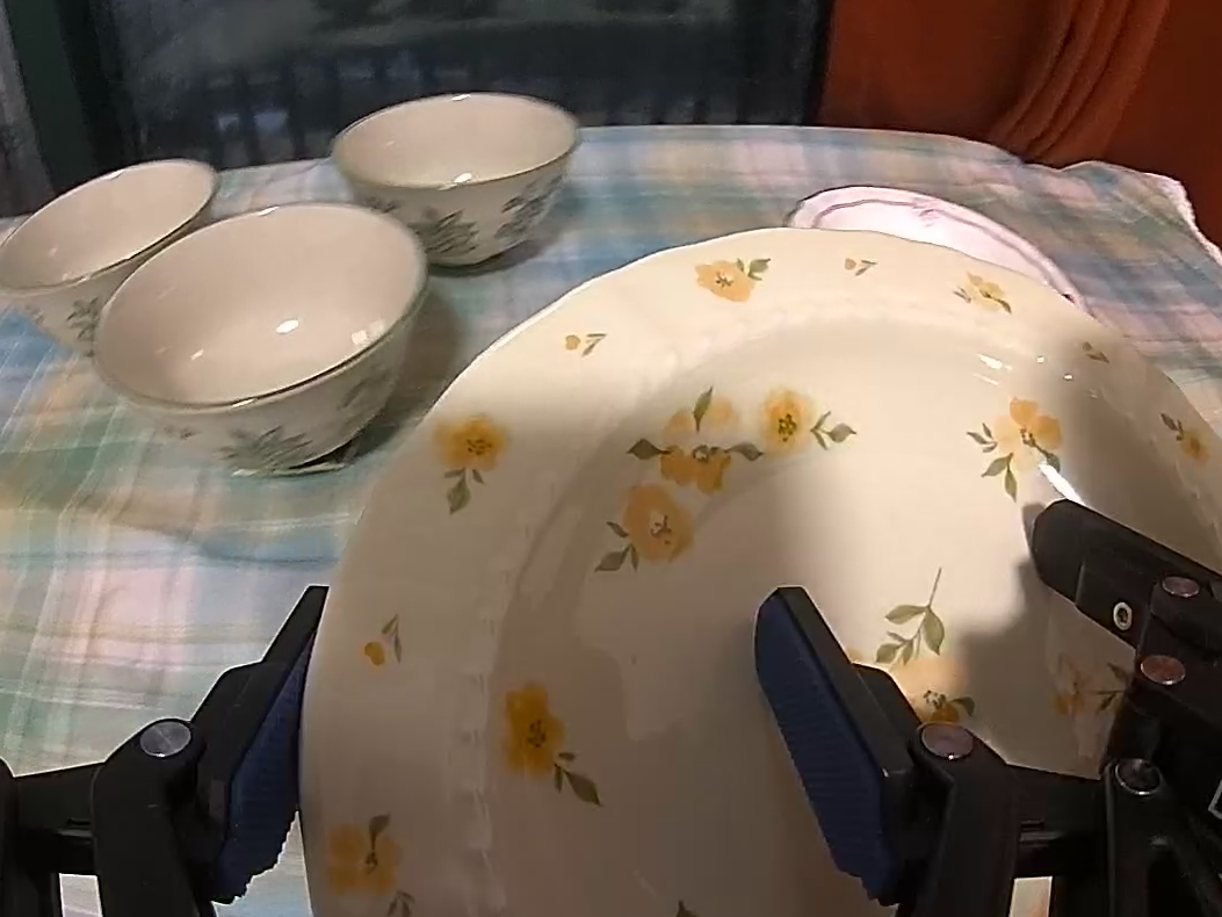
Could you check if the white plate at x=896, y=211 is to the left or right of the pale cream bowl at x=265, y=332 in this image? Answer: right
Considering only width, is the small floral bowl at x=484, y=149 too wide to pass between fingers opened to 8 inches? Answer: no
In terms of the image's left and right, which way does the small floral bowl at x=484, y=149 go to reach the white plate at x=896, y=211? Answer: right
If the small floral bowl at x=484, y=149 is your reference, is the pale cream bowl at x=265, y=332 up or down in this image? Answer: down
